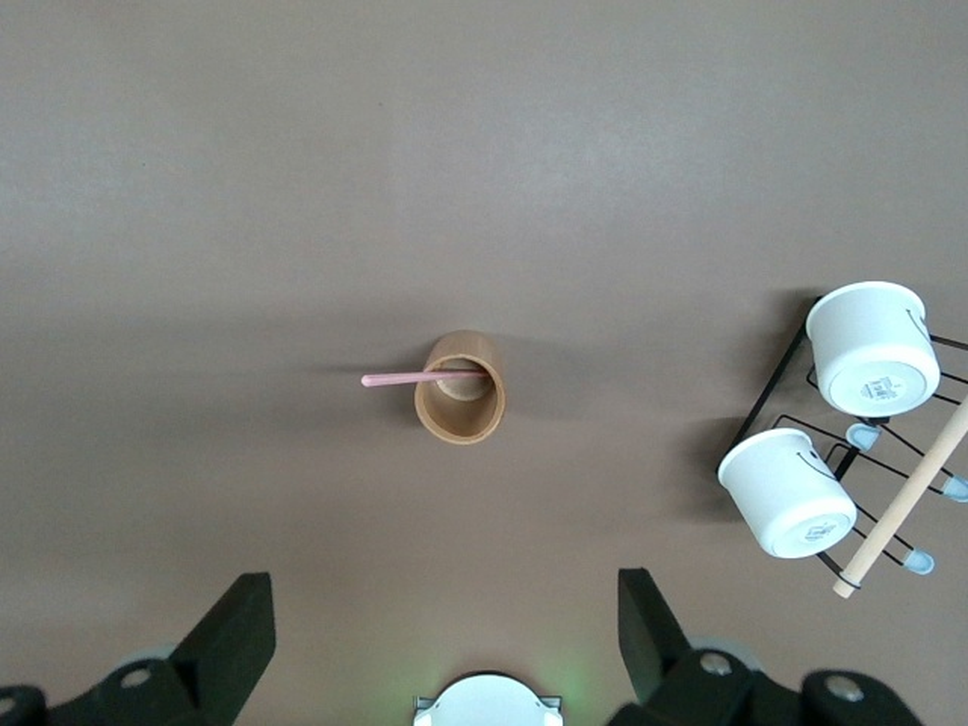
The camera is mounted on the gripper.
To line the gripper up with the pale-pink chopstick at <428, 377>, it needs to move 37 millimeters left.
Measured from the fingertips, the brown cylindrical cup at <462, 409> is 413 millimeters away.
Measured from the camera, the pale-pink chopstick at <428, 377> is 515 millimeters away.
